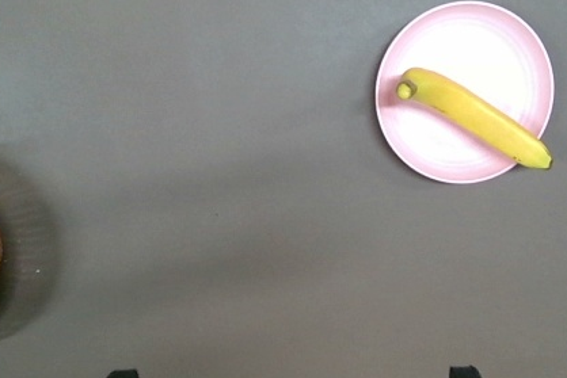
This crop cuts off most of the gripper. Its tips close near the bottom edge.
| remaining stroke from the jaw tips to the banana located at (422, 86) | 38.4 cm |
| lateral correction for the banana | right |
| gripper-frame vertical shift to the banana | 11.8 cm up |
